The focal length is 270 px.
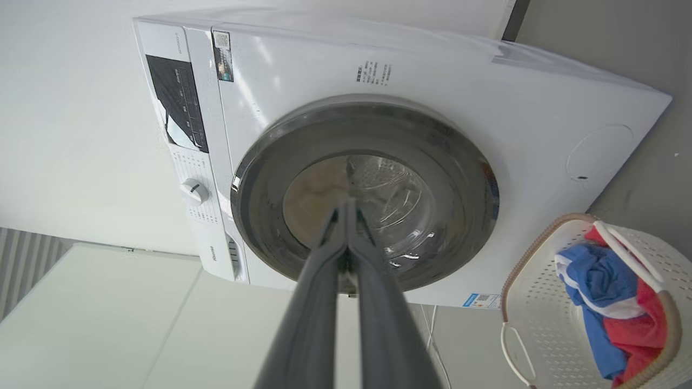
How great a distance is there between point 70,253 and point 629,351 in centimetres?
229.8

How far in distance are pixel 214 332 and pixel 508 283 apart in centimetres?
119.7

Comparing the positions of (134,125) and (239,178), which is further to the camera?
(134,125)

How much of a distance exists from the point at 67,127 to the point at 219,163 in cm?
114.4

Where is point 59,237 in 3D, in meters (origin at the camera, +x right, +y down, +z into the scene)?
(-1.738, 0.276, 1.572)

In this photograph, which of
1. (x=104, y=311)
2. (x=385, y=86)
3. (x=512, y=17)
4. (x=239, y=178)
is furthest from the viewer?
(x=104, y=311)

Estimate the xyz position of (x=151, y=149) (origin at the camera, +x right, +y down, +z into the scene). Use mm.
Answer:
(-824, -186, 1136)

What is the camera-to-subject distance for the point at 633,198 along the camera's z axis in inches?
17.83

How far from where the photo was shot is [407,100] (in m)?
0.39

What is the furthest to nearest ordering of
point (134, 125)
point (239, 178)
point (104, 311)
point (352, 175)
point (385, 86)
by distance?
point (104, 311) → point (134, 125) → point (352, 175) → point (239, 178) → point (385, 86)

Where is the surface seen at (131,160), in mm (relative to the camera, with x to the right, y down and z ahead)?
(-945, -145, 1174)

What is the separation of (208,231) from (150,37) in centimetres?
39.5

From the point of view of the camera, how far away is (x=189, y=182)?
51.6 cm

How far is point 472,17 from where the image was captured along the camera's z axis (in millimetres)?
807

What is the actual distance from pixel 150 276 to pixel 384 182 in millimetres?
1488

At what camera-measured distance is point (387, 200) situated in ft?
1.90

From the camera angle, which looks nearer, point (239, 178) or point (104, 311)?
point (239, 178)

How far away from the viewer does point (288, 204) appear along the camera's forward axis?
20.78 inches

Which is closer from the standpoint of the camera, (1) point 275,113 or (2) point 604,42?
(1) point 275,113

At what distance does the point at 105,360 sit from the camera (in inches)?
41.67

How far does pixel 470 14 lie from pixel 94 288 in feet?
6.64

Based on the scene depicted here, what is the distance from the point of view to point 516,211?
1.699 ft

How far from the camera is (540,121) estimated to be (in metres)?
0.41
